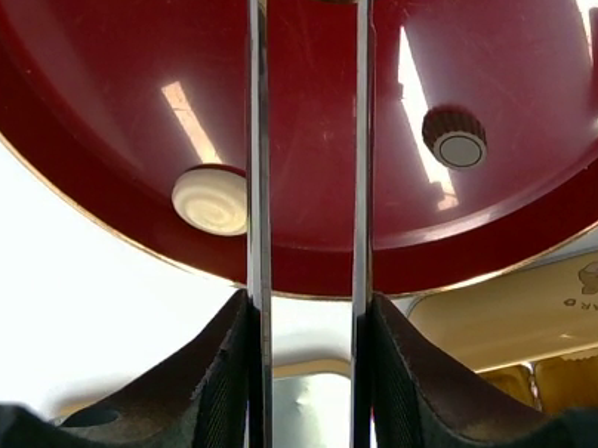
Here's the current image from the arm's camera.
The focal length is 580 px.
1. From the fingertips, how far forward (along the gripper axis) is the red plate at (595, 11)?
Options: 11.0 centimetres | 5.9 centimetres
11.0 centimetres
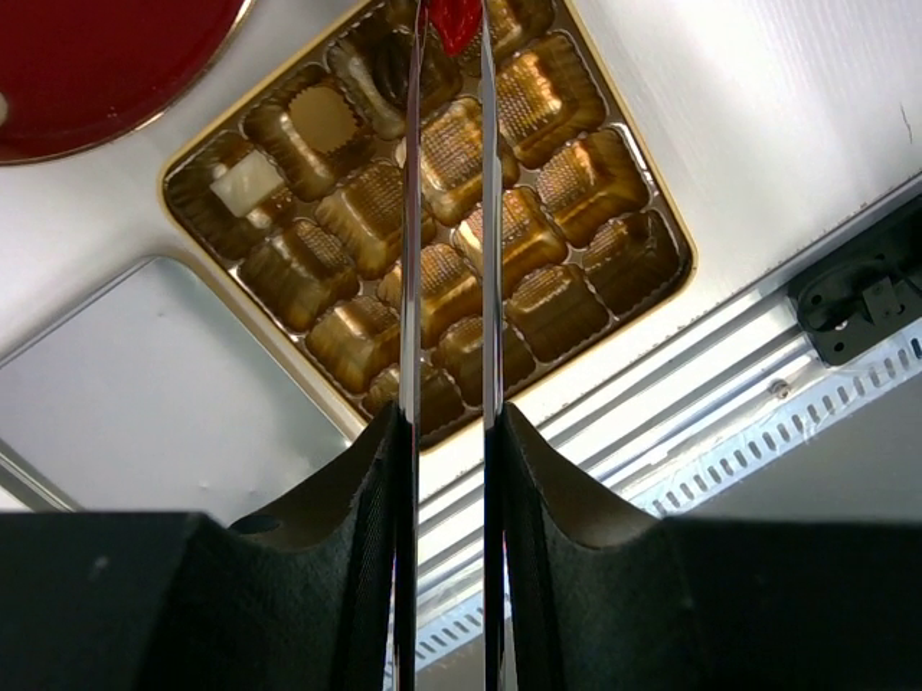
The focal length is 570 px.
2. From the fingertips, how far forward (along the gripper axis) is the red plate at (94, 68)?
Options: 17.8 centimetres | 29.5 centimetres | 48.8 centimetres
17.8 centimetres
